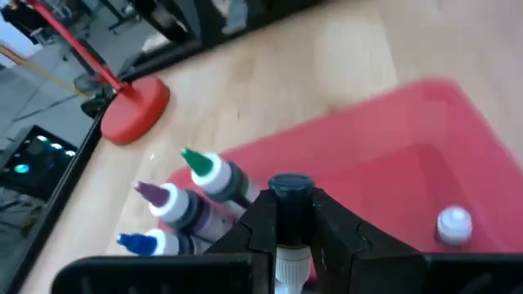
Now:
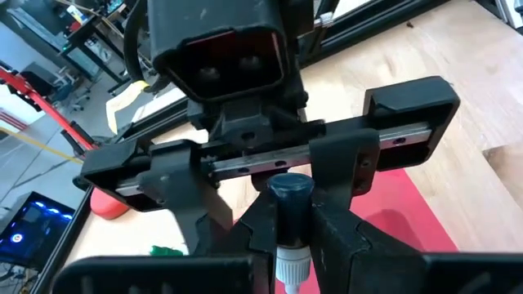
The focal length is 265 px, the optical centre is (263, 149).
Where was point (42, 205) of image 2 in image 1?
[46, 139]
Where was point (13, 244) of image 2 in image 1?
[18, 174]
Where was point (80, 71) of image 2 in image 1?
[78, 4]
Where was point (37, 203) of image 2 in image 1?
[40, 137]
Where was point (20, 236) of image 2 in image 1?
[24, 167]
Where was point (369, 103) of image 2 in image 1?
moved
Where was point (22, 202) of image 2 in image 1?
[25, 135]
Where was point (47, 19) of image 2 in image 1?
out of view
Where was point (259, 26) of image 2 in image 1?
moved
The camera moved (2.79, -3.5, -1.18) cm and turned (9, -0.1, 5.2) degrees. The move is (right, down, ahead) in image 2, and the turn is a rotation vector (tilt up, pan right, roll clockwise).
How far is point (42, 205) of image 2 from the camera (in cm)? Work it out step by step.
Match in image 1: (46, 139)
Lens distortion: small
Corrected for the turn = (46, 139) rotated by (-9, 0.1, -5.2) degrees = (46, 201)
Shift in x = 46 − 42 = 4 px, too small to triangulate
Estimated depth ≈ 185.3 cm
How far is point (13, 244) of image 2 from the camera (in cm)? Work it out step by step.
Match in image 1: (18, 174)
Lens distortion: small
Corrected for the turn = (18, 174) rotated by (-9, 0.1, -5.2) degrees = (16, 240)
Shift in y = 240 − 244 = -4 px, too small to triangulate
Estimated depth ≈ 167.0 cm
